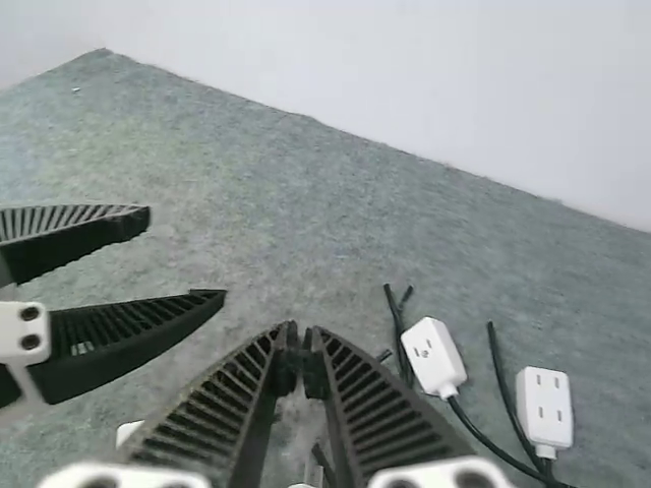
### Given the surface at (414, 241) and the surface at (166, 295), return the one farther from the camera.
The surface at (414, 241)

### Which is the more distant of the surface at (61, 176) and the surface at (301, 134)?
The surface at (301, 134)

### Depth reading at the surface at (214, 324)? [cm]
35.3 cm

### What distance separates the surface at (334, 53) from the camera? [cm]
51.3 cm

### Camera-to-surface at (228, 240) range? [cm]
41.3 cm

